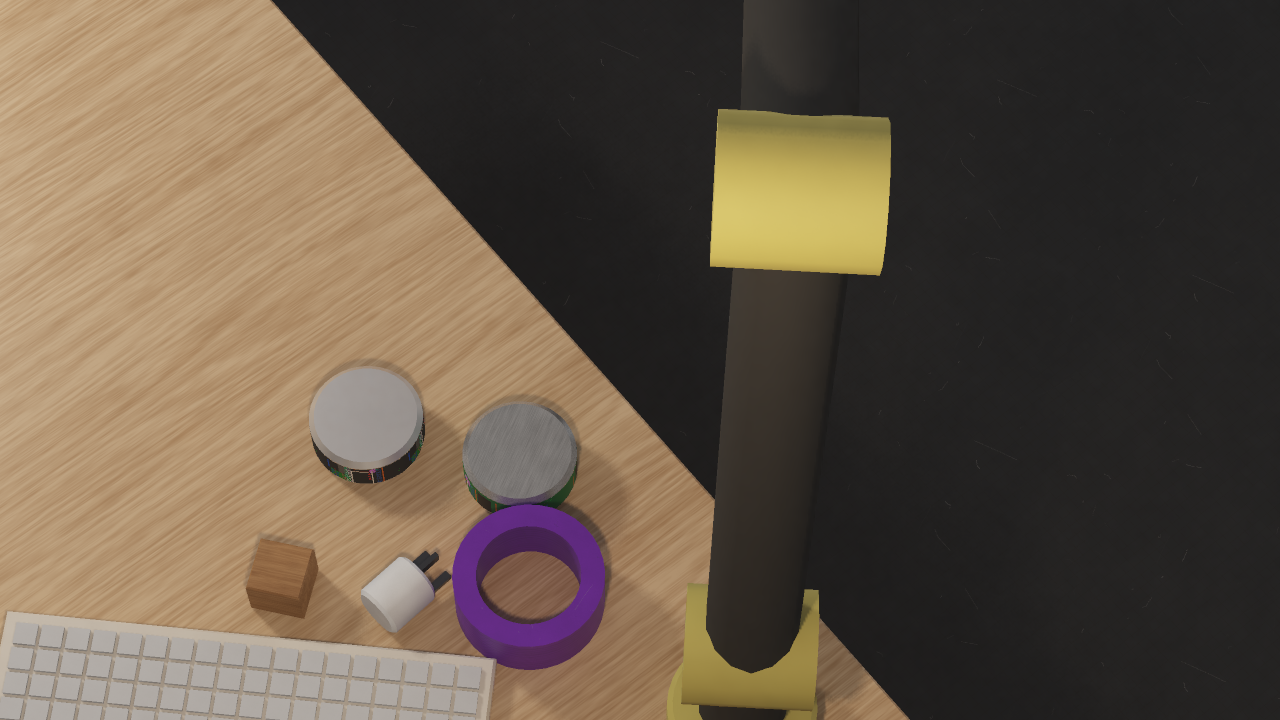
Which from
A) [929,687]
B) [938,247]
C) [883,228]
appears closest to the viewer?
[883,228]

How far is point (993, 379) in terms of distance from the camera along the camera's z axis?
3.121 meters

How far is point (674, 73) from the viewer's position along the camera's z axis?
129.23 inches

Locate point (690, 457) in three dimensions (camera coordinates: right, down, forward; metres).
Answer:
(0.052, 0.101, 3.078)

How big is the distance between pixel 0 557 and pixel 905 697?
109.0cm

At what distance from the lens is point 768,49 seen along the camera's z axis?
1.568 metres

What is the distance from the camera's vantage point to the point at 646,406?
3103 millimetres

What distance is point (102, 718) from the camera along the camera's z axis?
211.7 centimetres

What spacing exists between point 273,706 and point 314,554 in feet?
0.377

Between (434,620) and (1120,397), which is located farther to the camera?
(1120,397)

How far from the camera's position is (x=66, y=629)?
2.146 m

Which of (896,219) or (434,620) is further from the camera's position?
(896,219)

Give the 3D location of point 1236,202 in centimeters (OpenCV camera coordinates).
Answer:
(64.8, -17.1, 321.8)

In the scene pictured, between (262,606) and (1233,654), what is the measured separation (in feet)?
3.968

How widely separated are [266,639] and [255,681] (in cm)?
3.4

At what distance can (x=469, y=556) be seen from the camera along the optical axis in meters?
2.138

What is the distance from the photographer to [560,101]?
128.54 inches
